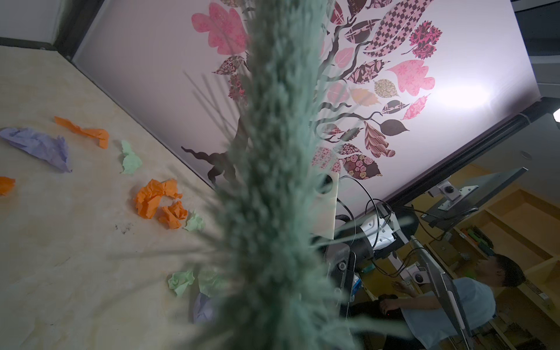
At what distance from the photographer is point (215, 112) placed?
2.007 ft

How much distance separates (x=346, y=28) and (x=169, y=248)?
2.199 feet

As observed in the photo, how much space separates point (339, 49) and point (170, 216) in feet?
1.939

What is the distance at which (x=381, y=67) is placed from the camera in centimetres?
56.9

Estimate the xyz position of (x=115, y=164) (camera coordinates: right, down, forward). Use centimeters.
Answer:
(-36.8, -0.6, 43.2)

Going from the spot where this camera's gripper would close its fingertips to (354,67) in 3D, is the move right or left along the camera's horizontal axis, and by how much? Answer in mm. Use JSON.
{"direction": "right", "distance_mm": 211}

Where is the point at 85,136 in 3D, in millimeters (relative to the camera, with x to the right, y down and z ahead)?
(-419, -61, 416)

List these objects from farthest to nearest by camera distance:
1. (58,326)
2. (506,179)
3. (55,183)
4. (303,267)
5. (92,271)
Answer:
(506,179) → (55,183) → (92,271) → (58,326) → (303,267)

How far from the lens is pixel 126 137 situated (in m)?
0.497

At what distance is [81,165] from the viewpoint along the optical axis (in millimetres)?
378

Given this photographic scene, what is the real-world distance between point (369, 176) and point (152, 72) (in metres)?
0.761

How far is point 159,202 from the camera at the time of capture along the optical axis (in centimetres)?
43.2

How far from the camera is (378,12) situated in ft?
1.704

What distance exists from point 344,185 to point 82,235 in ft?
2.221

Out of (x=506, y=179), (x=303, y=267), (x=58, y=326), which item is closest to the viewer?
(x=303, y=267)

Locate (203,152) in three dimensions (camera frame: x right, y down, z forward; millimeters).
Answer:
(-269, -48, 667)

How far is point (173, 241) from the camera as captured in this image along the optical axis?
0.431 m

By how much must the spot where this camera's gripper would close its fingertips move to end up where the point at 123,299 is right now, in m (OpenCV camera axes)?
(-0.250, 0.144, 0.215)

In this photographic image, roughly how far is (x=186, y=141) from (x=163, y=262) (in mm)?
379

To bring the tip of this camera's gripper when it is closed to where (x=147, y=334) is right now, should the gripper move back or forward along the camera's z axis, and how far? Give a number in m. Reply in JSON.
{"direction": "forward", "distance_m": 0.212}

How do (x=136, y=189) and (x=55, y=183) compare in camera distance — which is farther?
(x=136, y=189)

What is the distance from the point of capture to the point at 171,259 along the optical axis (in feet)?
1.322

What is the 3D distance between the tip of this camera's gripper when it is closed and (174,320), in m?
0.371

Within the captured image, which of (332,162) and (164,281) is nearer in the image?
(164,281)

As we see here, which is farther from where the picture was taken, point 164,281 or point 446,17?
point 446,17

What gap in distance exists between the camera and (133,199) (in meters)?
0.415

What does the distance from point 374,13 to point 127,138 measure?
712mm
